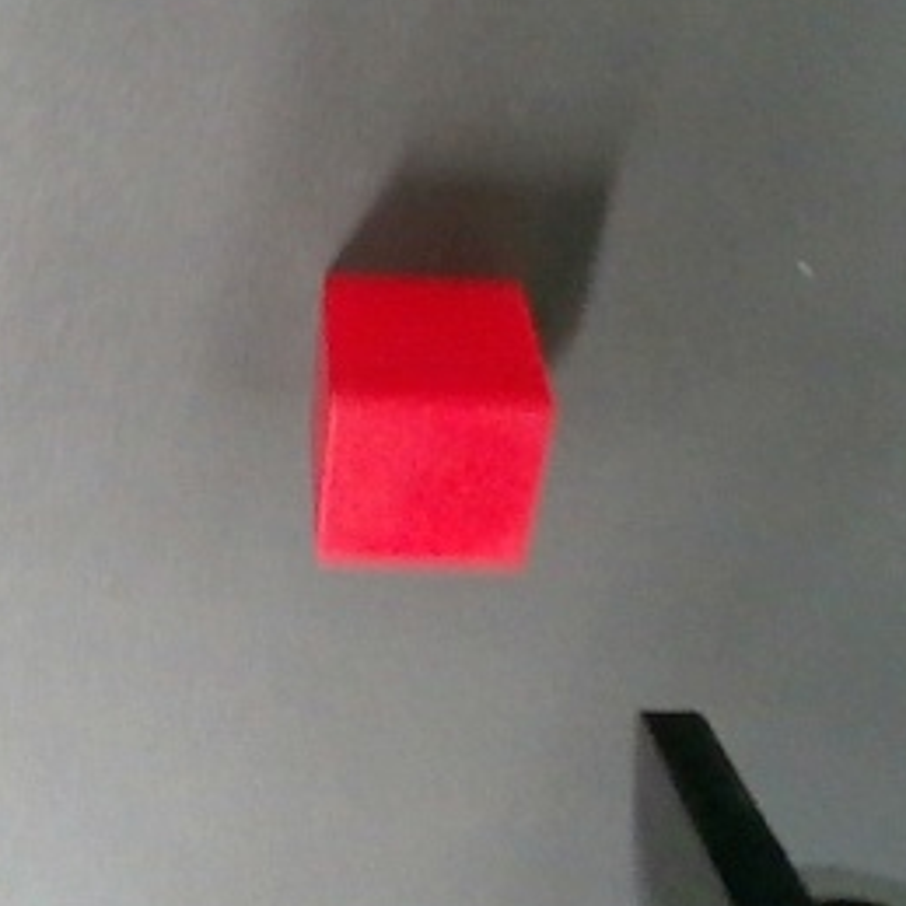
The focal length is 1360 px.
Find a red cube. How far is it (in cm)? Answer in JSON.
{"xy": [435, 404], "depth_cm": 20.5}
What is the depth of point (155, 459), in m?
0.26
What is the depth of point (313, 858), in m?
0.33
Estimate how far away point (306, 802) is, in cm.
31.7
